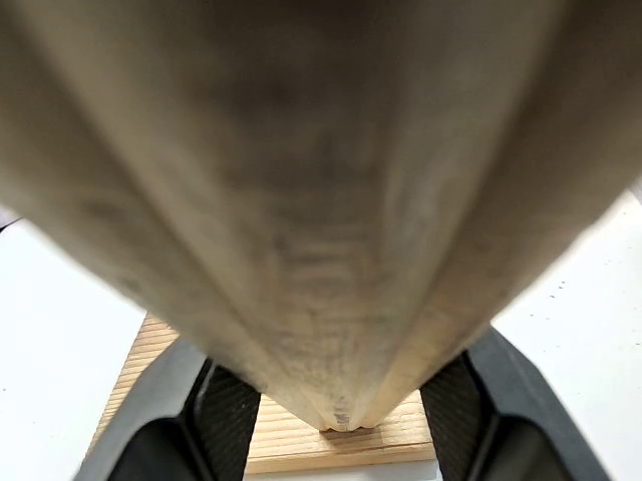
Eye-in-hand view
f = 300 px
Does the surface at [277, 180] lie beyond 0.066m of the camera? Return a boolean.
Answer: False
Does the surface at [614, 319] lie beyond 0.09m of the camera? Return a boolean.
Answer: True
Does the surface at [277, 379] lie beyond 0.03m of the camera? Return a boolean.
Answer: True
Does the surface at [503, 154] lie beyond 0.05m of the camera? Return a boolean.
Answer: False
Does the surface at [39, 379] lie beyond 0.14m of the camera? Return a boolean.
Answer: True
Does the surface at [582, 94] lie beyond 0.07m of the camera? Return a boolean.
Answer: False
